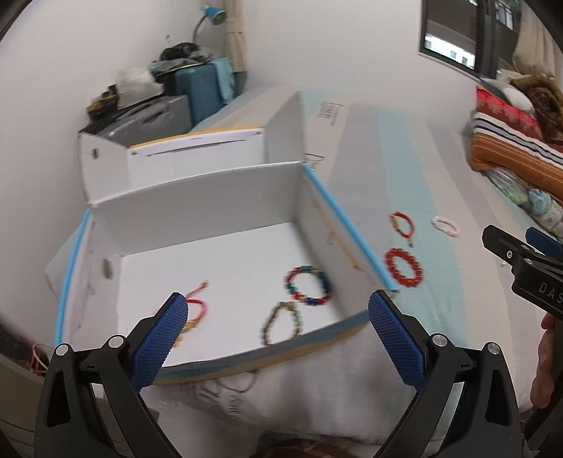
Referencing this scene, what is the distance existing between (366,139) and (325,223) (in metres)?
0.640

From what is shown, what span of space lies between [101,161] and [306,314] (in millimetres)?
423

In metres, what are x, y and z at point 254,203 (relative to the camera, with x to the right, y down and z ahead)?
(-0.042, -0.041, 0.352)

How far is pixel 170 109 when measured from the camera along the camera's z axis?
0.723m

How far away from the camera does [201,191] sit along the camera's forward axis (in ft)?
1.005

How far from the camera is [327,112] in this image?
93.1 cm

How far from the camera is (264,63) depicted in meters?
1.051

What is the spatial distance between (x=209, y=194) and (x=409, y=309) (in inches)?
13.69

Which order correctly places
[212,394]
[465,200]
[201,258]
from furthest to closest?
[465,200]
[201,258]
[212,394]

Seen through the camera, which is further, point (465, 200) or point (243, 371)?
point (465, 200)

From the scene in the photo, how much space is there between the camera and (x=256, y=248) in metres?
0.360

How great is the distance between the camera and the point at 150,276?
1.009 feet

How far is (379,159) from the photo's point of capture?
65.2 centimetres

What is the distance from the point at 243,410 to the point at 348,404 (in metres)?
0.128

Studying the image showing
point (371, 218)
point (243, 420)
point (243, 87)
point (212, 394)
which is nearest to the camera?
point (243, 420)

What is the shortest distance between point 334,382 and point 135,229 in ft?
1.177

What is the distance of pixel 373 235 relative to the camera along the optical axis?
1.303 ft

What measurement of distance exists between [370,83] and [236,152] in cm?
97.2

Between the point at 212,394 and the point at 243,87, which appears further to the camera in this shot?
the point at 243,87

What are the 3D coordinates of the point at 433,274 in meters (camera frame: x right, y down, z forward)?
(0.274, 0.081, 0.333)

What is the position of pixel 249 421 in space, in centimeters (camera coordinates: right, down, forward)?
(-3.7, 22.8, 19.2)

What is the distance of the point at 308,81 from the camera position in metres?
1.069

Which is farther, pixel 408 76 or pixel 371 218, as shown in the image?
pixel 408 76
